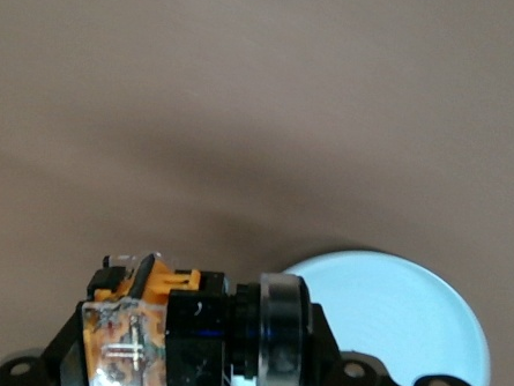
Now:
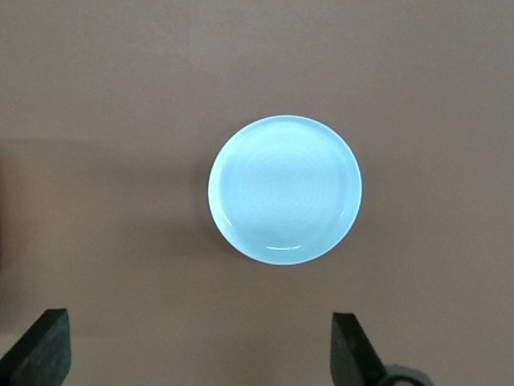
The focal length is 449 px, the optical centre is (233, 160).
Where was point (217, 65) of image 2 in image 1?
[325, 139]
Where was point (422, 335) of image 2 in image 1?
out of view
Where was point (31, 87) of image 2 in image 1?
[21, 71]
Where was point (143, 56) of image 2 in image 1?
[214, 84]
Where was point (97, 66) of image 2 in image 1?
[135, 74]
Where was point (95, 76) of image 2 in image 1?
[125, 89]
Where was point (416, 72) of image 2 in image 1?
out of view
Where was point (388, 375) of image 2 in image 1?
on the gripper
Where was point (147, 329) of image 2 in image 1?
out of view
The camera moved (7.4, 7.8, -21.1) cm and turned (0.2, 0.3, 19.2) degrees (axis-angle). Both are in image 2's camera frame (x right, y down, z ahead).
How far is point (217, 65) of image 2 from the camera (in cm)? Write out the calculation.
Same point in image 1: (325, 139)
Lens distortion: small
Corrected for the turn = (325, 139) rotated by (-0.2, -0.3, -19.2) degrees = (311, 112)
Disparity in x = 311 - 217 = 94 px
Pixels from centre = 311 - 233 = 78 px
Depth = (focal length * move right - pixels from centre * move ahead) / disparity = (449 * 7.4 - 78 * (-21.1)) / 94 = (3322.6 - (-1645.8)) / 94 = 4968.4 / 94 = 52.9 cm
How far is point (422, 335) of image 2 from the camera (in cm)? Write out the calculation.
Same point in image 1: out of view, so can't triangulate
Depth by eye: about 58.4 cm
